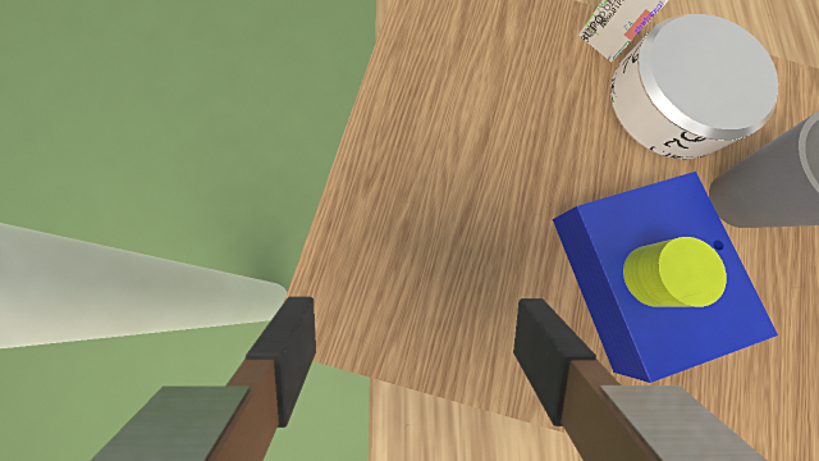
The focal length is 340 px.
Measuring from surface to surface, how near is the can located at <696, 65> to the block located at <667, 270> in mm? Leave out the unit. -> 20
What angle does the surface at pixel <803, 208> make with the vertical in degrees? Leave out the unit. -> 10
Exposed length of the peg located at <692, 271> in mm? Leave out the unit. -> 24
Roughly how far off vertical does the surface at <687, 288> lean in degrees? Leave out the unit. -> 90
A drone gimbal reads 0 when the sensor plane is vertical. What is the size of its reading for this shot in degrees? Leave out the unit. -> 77
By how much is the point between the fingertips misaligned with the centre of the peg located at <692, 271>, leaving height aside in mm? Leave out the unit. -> 128
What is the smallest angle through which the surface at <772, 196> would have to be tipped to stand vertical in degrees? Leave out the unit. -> 11
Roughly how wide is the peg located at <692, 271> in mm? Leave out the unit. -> 31
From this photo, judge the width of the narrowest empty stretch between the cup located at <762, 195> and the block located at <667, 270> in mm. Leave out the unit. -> 23
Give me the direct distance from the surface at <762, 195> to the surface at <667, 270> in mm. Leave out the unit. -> 89
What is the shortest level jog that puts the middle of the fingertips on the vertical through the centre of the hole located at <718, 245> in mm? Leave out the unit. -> 170
